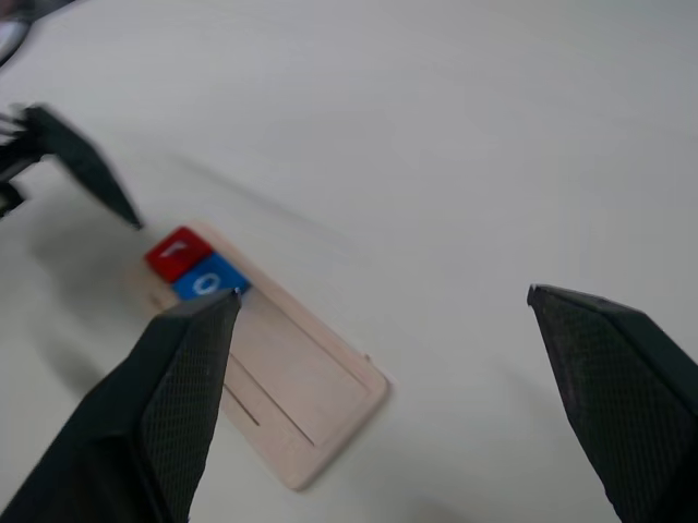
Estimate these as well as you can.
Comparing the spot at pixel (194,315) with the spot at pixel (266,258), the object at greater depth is the spot at pixel (266,258).
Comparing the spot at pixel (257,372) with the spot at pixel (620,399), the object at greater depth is the spot at pixel (257,372).
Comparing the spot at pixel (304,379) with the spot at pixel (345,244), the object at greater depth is the spot at pixel (345,244).
